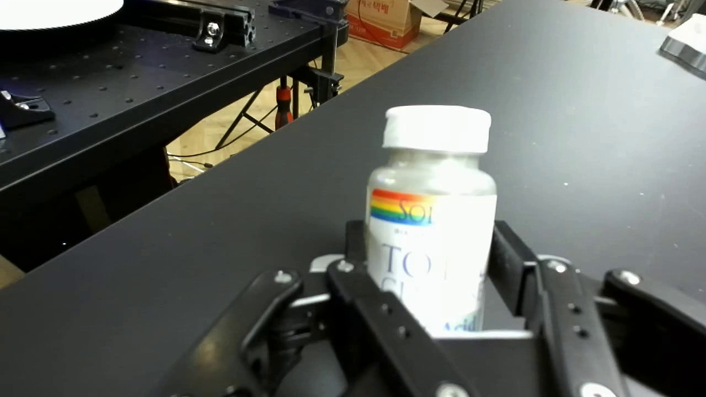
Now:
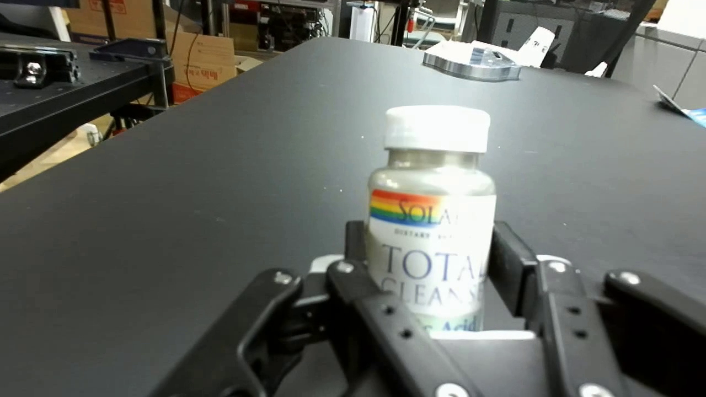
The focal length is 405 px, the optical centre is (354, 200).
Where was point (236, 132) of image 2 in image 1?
hidden
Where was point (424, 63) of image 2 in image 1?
[663, 50]
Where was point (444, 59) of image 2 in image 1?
[696, 50]
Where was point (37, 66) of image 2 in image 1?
[216, 27]
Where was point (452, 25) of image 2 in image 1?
out of view
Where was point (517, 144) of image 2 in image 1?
out of view
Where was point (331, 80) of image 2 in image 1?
[530, 70]
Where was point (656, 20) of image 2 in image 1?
out of view
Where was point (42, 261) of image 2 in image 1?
[165, 330]
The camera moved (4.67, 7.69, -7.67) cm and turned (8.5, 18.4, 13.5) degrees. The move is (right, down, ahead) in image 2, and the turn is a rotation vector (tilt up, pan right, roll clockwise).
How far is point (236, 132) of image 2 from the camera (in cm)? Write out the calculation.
In image 1: hidden, so can't triangulate
Depth: about 40.0 cm
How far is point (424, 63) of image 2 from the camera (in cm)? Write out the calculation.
In image 1: (663, 50)
Lens distortion: small
With the camera's turn undone = (663, 50) rotated by (-8.5, -18.4, -13.5) degrees = (458, 91)
Shift in x = 458 - 424 = 34 px
Pixels from centre = 458 - 354 = 104 px
Depth = (focal length * move right - pixels from centre * move ahead) / shift = (405 * 4.67 - 104 * (-7.67)) / 34 = (1891.35 - (-797.68)) / 34 = 2689.03 / 34 = 79.1 cm
